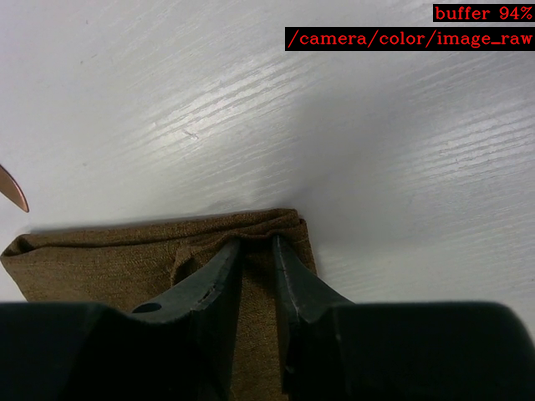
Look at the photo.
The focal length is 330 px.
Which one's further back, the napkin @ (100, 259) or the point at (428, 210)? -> That's the napkin @ (100, 259).
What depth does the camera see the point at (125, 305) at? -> The depth is 18.4 cm.
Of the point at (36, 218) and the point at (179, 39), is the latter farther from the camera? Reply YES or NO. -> NO.
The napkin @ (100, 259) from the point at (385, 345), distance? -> Roughly 17.5 cm.
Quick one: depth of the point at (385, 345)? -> It's about 3.1 cm away.
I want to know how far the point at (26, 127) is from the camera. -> About 16.2 cm from the camera.
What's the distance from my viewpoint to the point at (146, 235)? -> I'd estimate 16.4 cm.
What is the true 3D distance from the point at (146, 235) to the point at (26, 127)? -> Somewhere around 7.9 cm.
